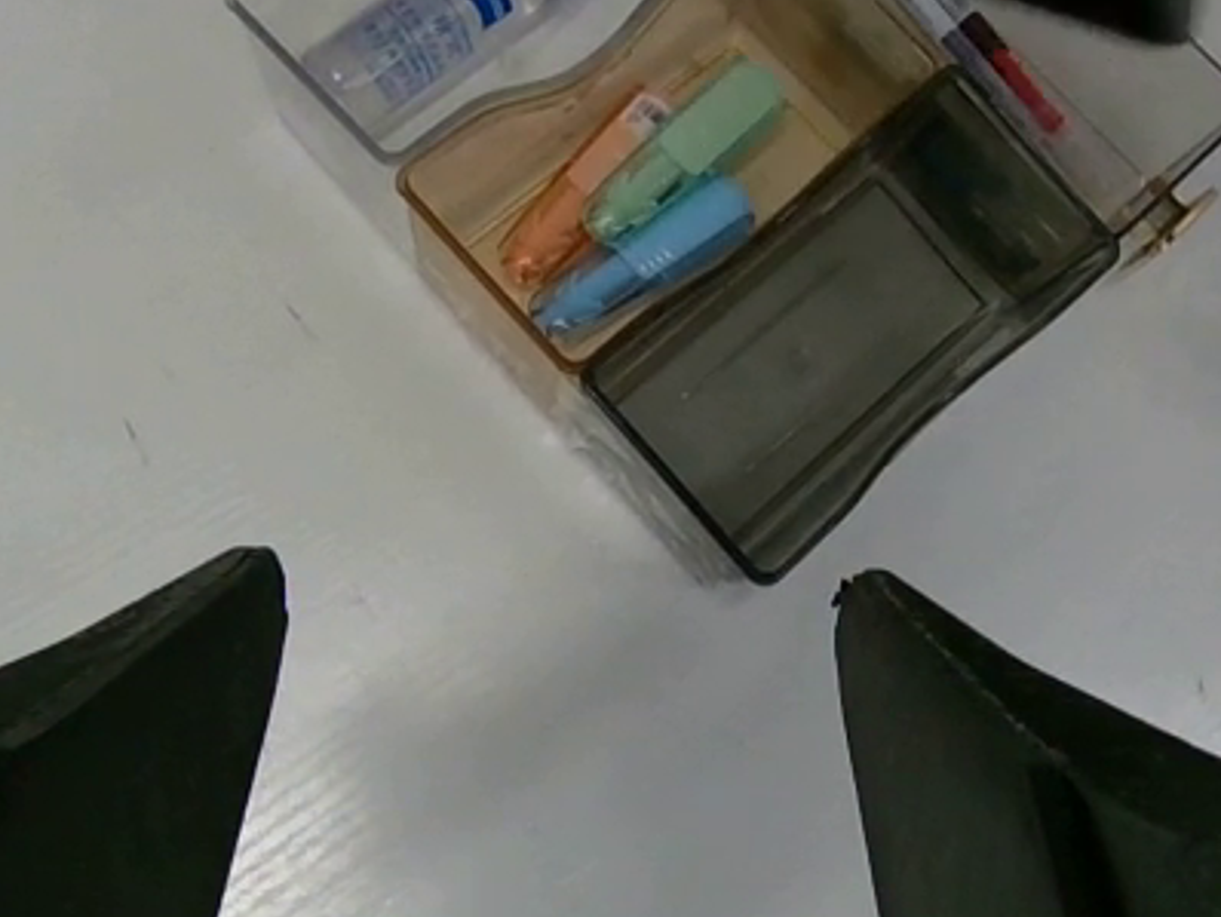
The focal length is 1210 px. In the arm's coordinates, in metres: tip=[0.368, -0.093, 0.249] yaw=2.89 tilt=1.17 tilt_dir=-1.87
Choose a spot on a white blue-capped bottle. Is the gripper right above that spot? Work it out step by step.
White blue-capped bottle: at (449, 19)
Going straight down, the gripper lands at: (499, 721)
Error right in the picture: about -0.023 m
Error up in the picture: about 0.223 m
Picture right, in the arm's axes = (cos(yaw), sin(yaw)) = (cos(2.89), sin(2.89)) = (-0.969, 0.249)
Picture up, in the arm's axes = (-sin(yaw), cos(yaw)) = (-0.249, -0.969)
Move = error right * picture right + error up * picture up = -0.023 * (-0.969, 0.249) + 0.223 * (-0.249, -0.969) = (-0.033, -0.222) m
Target = tip + move = (0.368, -0.093) + (-0.033, -0.222) = (0.335, -0.315) m
Distance to move = sqrt((-0.033)^2 + (-0.222)^2) = 0.224 m
Lined up (within 0.02 m)? 0.224 >= 0.02, so no
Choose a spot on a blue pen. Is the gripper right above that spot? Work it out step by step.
Blue pen: at (707, 225)
Going straight down, the gripper lands at: (499, 721)
Error right in the picture: about 0.065 m
Error up in the picture: about 0.162 m
Picture right, in the arm's axes = (cos(yaw), sin(yaw)) = (cos(2.89), sin(2.89)) = (-0.969, 0.249)
Picture up, in the arm's axes = (-sin(yaw), cos(yaw)) = (-0.249, -0.969)
Move = error right * picture right + error up * picture up = 0.065 * (-0.969, 0.249) + 0.162 * (-0.249, -0.969) = (-0.103, -0.141) m
Target = tip + move = (0.368, -0.093) + (-0.103, -0.141) = (0.265, -0.234) m
Distance to move = sqrt((-0.103)^2 + (-0.141)^2) = 0.175 m
Lined up (within 0.02 m)? 0.175 >= 0.02, so no
